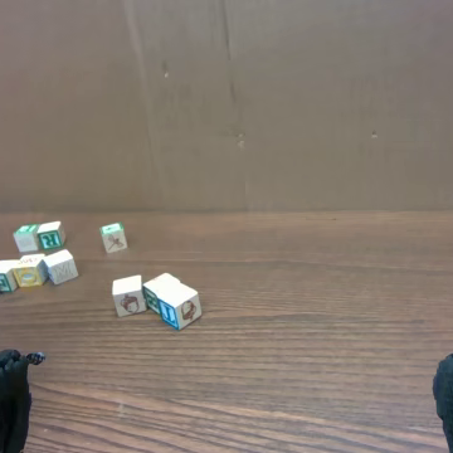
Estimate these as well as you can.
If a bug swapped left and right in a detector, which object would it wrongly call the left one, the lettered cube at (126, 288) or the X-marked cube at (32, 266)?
the lettered cube
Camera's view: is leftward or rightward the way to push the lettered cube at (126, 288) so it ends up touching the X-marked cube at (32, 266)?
leftward
